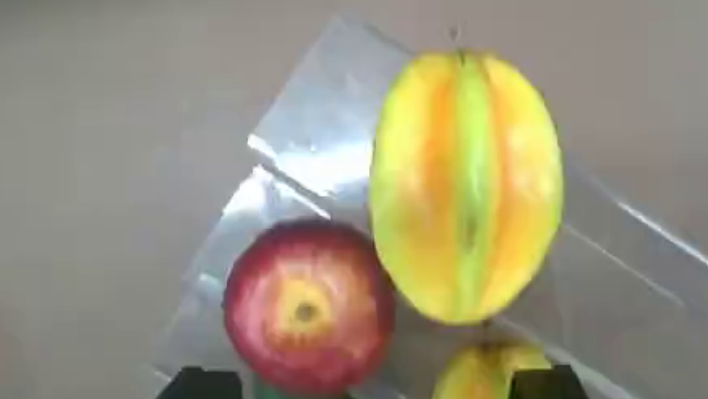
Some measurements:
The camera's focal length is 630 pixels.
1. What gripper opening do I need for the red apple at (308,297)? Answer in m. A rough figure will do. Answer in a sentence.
Measured across, the red apple at (308,297) comes to 0.07 metres.
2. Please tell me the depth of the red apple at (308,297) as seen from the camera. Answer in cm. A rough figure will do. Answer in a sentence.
The camera sees the red apple at (308,297) at a depth of 26 centimetres.
